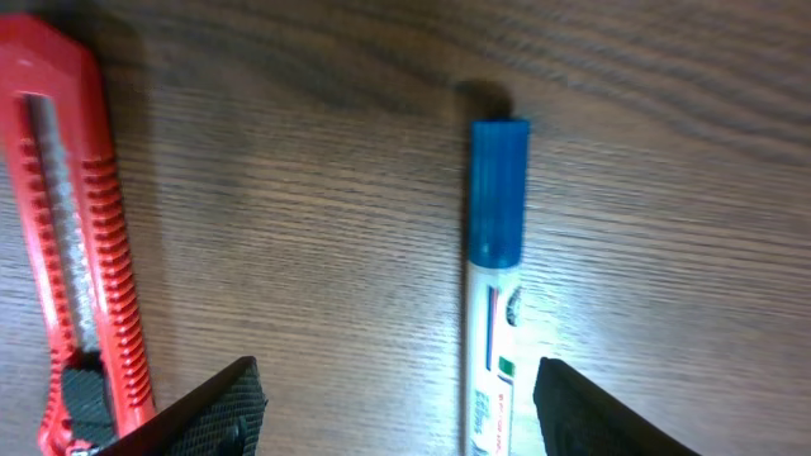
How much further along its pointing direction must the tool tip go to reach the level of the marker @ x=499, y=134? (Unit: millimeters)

30 mm

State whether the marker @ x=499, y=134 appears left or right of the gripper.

right

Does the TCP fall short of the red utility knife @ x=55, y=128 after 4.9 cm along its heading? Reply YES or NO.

NO

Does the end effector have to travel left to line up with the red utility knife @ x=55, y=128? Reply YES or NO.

YES

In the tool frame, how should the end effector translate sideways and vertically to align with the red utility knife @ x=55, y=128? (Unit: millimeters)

left: 93 mm, then up: 50 mm

